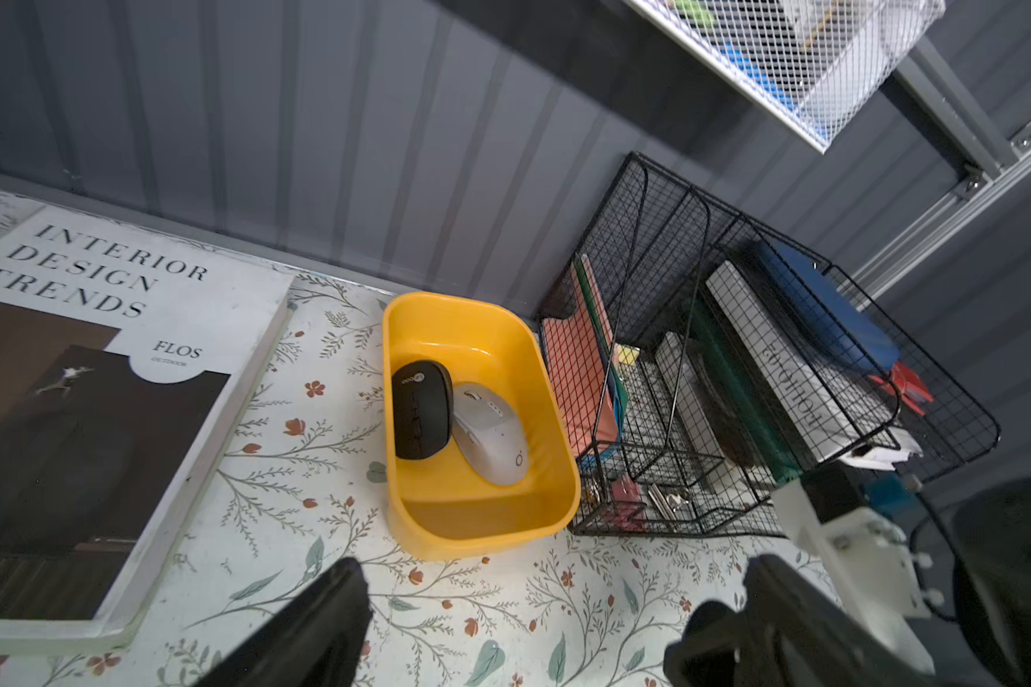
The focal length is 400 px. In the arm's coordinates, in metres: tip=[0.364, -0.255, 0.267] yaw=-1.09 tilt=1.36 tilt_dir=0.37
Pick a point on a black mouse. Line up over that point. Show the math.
Black mouse: pixel (419, 412)
Where the gripper would land: below the picture
Offset right in the picture ≈ -0.032 m
Offset up in the picture ≈ 0.192 m
Picture right, in the arm's axes = (cos(yaw), sin(yaw)) = (cos(-1.09), sin(-1.09)) = (0.462, -0.887)
Picture up, in the arm's axes = (-sin(yaw), cos(yaw)) = (0.887, 0.462)
Move = offset right × picture right + offset up × picture up = -0.032 × (0.462, -0.887) + 0.192 × (0.887, 0.462) = (0.156, 0.117) m
Goal = tip + move = (0.364, -0.255) + (0.156, 0.117) = (0.520, -0.138) m
Length of the move = √(0.156² + 0.117²) = 0.195 m
Lined up already (within 0.02 m)? 0.195 ≥ 0.02, so no
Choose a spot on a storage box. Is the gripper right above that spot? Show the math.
Storage box: pixel (477, 511)
Where the gripper would land: below the picture
Offset right in the picture ≈ 0.043 m
Offset up in the picture ≈ 0.143 m
Picture right, in the arm's axes = (cos(yaw), sin(yaw)) = (cos(-1.09), sin(-1.09)) = (0.462, -0.887)
Picture up, in the arm's axes = (-sin(yaw), cos(yaw)) = (0.887, 0.462)
Move = offset right × picture right + offset up × picture up = 0.043 × (0.462, -0.887) + 0.143 × (0.887, 0.462) = (0.147, 0.028) m
Goal = tip + move = (0.364, -0.255) + (0.147, 0.028) = (0.511, -0.227) m
Length of the move = √(0.147² + 0.028²) = 0.150 m
Lined up (within 0.02 m)? 0.150 ≥ 0.02, so no
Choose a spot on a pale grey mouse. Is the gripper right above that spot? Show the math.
Pale grey mouse: pixel (493, 436)
Where the gripper would land: below the picture
Offset right in the picture ≈ 0.039 m
Offset up in the picture ≈ 0.195 m
Picture right, in the arm's axes = (cos(yaw), sin(yaw)) = (cos(-1.09), sin(-1.09)) = (0.462, -0.887)
Picture up, in the arm's axes = (-sin(yaw), cos(yaw)) = (0.887, 0.462)
Move = offset right × picture right + offset up × picture up = 0.039 × (0.462, -0.887) + 0.195 × (0.887, 0.462) = (0.191, 0.055) m
Goal = tip + move = (0.364, -0.255) + (0.191, 0.055) = (0.555, -0.200) m
Length of the move = √(0.191² + 0.055²) = 0.199 m
Lined up (within 0.02 m)? 0.199 ≥ 0.02, so no
